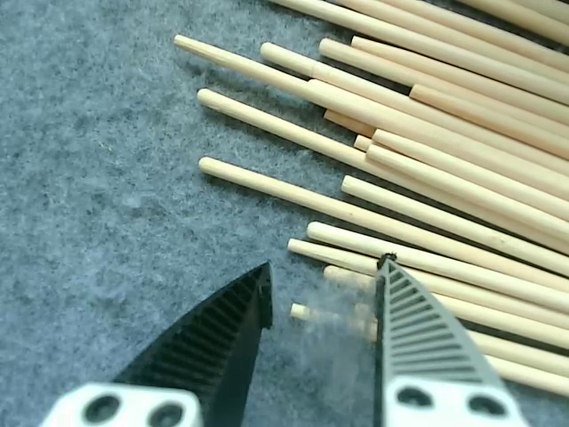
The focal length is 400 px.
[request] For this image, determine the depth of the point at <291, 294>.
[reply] approx. 137 mm
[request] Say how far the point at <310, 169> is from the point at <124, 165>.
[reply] approx. 67 mm
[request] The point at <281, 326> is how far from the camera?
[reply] approx. 136 mm
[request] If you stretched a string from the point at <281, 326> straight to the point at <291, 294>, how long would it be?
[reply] approx. 11 mm
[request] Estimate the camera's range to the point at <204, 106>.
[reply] approx. 146 mm
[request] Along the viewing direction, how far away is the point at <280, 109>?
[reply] approx. 143 mm
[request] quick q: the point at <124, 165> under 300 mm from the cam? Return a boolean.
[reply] true
